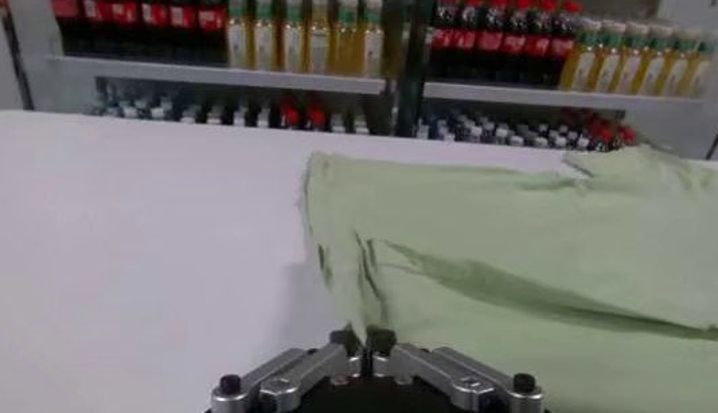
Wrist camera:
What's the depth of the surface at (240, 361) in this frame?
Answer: Close to 22.8 cm.
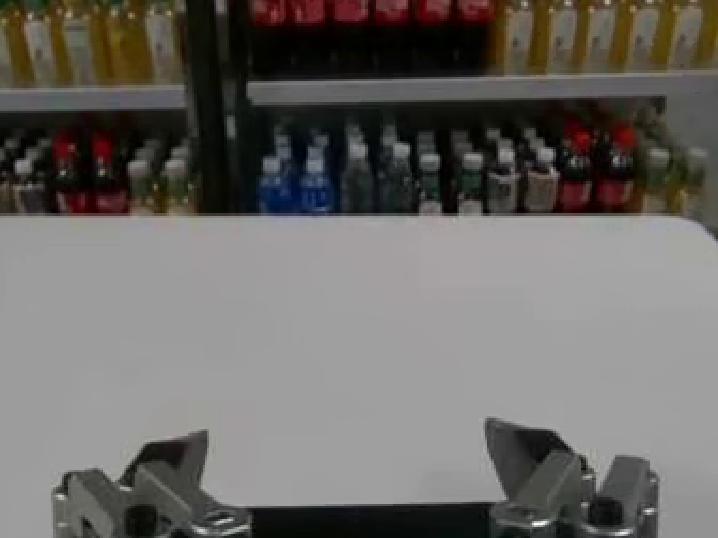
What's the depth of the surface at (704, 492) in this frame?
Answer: Close to 32.2 cm.
